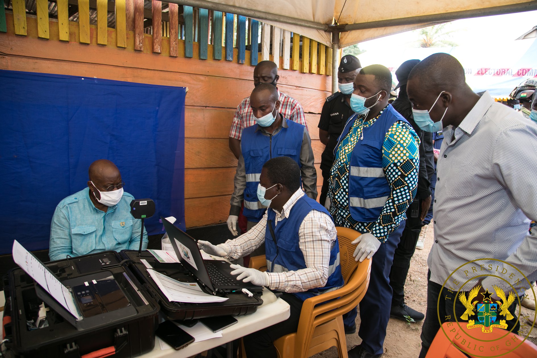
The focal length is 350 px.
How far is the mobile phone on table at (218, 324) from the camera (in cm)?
136.9
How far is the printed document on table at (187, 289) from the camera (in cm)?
138.4
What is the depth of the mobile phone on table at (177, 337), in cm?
127.9
